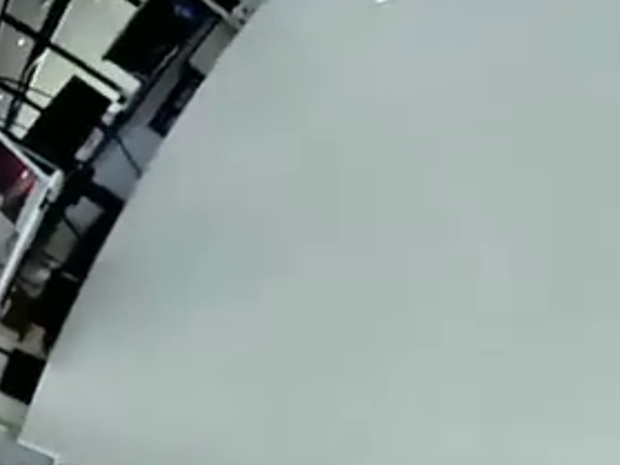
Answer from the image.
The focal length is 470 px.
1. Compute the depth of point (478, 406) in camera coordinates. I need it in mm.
Its depth is about 116 millimetres.
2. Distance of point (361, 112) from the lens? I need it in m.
0.281 metres or so.
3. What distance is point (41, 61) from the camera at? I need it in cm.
358.4 centimetres, roughly.
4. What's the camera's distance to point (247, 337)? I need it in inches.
I'd estimate 8.6 inches.
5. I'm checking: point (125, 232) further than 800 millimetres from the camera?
No
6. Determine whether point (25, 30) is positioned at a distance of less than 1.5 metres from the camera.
No
